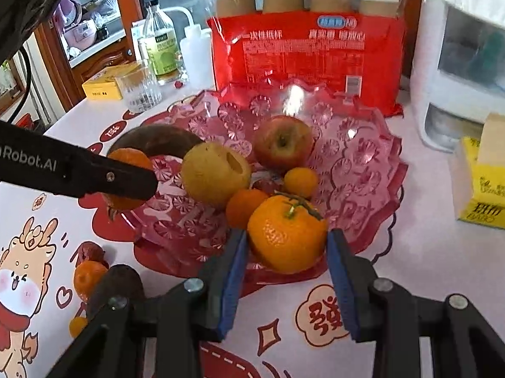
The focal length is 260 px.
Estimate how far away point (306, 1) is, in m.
0.293
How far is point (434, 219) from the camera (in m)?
0.244
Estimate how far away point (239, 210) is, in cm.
21.4
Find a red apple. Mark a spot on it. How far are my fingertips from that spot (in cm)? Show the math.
Where the fingertips would meet: pixel (289, 239), depth ~ 12.9 cm
Red apple: pixel (282, 143), depth ~ 26.7 cm
Ahead = object depth - fingertip depth = 26.7 - 12.9 = 13.8 cm
Right of the fingertips ~ -0.6 cm
Down from the fingertips ~ -6.2 cm
Distance = sqrt(ahead**2 + right**2 + down**2) = sqrt(13.8**2 + (-0.6)**2 + (-6.2)**2) = 15.1 cm
